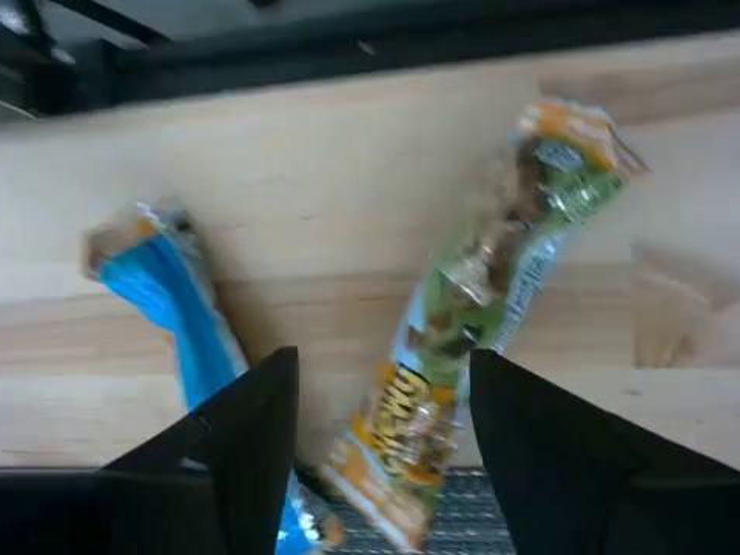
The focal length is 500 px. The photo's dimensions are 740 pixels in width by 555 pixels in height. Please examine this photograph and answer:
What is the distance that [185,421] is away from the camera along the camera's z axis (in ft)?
0.227

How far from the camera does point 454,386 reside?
0.475ft

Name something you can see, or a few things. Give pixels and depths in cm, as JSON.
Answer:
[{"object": "tan bar", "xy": [481, 333], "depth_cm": 14.4}, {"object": "blue bar", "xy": [174, 309], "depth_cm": 14.9}]

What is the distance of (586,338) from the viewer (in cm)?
15.5

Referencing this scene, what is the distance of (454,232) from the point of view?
143 mm

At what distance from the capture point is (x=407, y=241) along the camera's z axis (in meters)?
0.162

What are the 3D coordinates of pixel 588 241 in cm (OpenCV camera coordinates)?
(6.4, -1.1, 15.2)

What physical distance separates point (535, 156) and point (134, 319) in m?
0.141

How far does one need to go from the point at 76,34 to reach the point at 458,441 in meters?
0.181

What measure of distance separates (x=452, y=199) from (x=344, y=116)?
0.043 meters

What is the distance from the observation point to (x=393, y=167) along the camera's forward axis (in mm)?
160

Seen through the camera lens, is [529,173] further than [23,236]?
No

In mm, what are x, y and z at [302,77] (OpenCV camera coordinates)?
(-22, -64, 160)

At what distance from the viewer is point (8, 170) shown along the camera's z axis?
17.2 cm

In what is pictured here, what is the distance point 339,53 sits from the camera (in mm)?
155

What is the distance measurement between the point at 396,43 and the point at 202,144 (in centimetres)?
7.1
